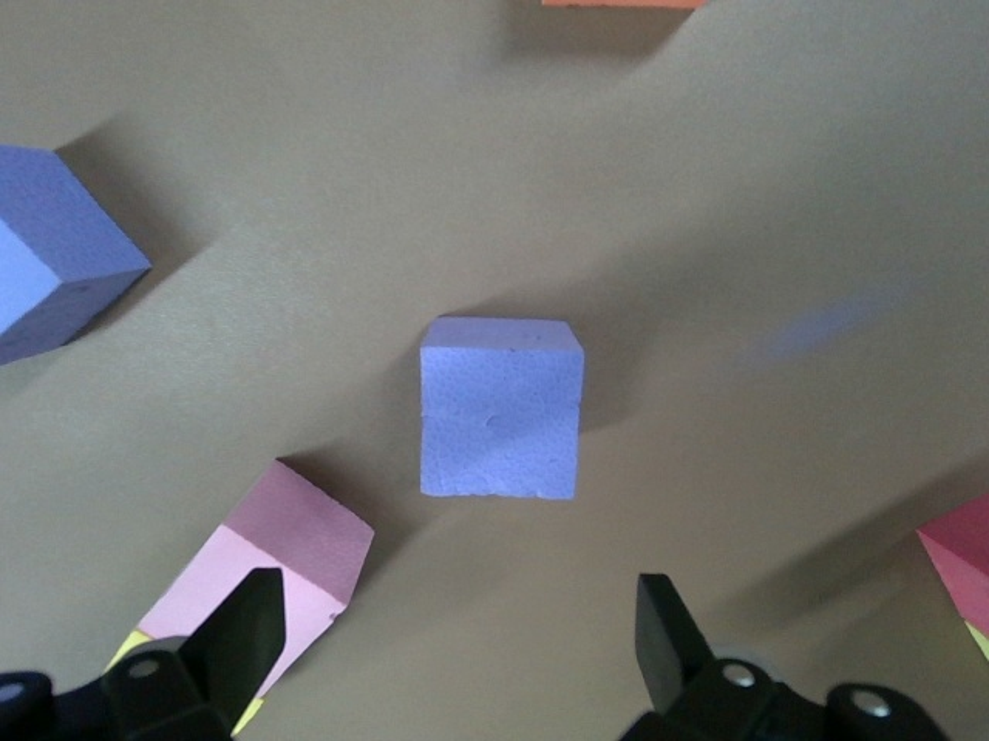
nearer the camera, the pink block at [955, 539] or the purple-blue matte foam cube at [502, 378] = the purple-blue matte foam cube
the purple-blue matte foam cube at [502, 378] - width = 5.7 cm
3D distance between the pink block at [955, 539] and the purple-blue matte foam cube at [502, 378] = 24.5 cm
